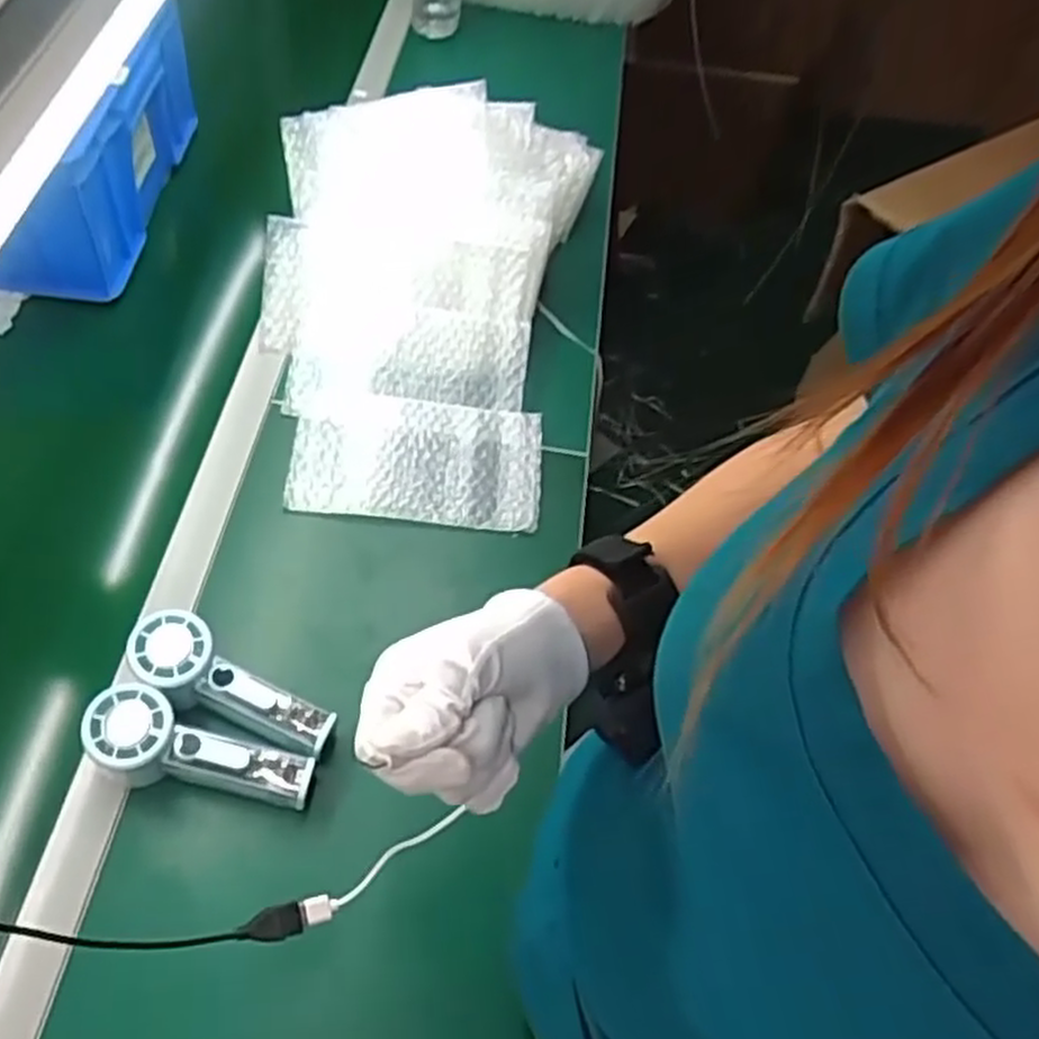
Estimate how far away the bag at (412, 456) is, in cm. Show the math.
Endpoints: (292, 449), (542, 475)
Actual size ≈ 22.6 cm
Apparent size = √((542 - 292)² + (475 - 449)²) = 251 px
Focal length ≈ 840 px
Distance from the camera = focal length · actual size / apparent size = 840 · 22.6 / 251 = 75.6 cm
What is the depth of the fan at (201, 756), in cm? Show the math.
Endpoints: (84, 712), (304, 810)
Actual size ≈ 16.6 cm
Apparent size = √((304 - 84)² + (810 - 712)²) = 241 px
Distance from the camera = focal length · actual size / apparent size = 840 · 16.6 / 241 = 57.9 cm
